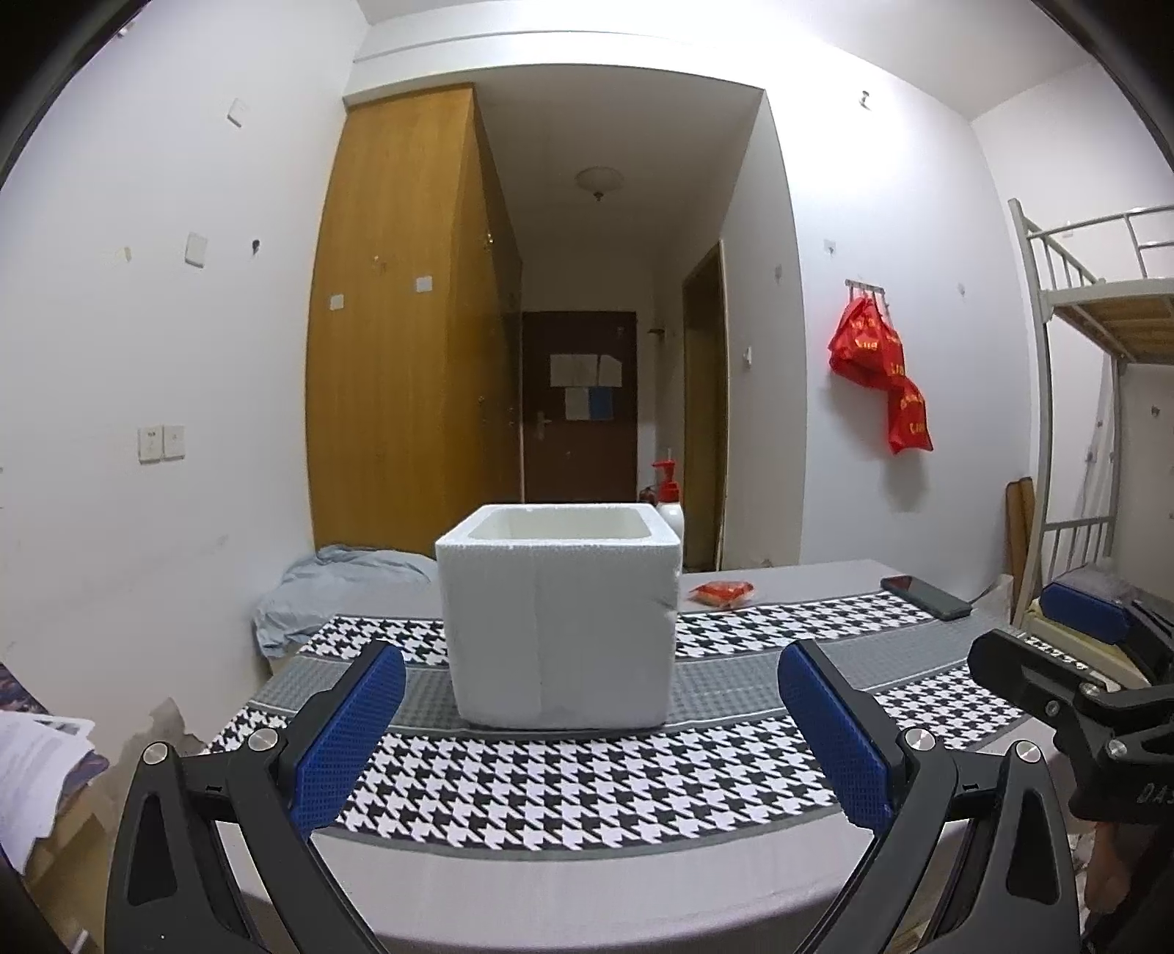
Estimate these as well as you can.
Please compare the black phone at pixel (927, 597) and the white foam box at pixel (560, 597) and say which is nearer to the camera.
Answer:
Pretty sure it's the white foam box.
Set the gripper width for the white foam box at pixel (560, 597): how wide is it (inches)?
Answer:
Something like 6.9 inches.
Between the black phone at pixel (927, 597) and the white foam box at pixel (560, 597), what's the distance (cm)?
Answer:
~57.2 centimetres
